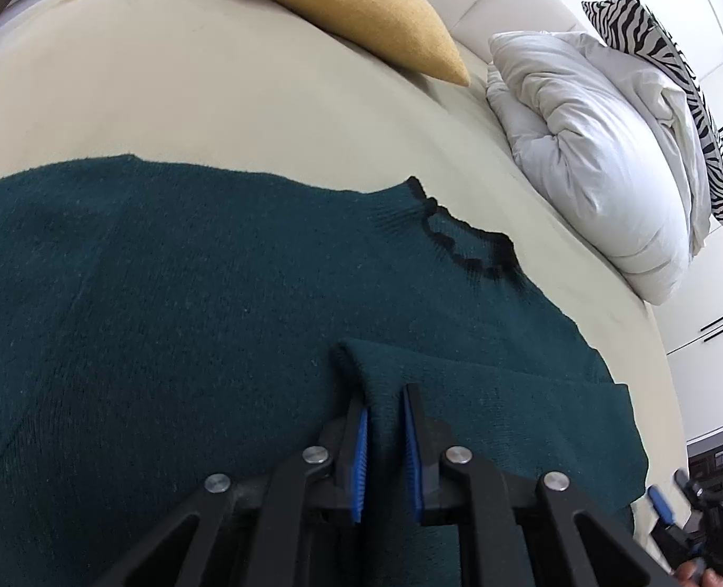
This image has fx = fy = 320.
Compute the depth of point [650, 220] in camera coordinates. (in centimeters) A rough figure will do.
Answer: 36 centimeters
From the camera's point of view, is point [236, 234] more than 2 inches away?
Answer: yes
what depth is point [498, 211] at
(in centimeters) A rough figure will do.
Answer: 28 centimeters
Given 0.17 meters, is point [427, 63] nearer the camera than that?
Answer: no
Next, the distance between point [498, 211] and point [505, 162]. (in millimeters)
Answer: 186 millimeters
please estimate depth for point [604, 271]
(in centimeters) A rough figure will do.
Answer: 44 centimeters
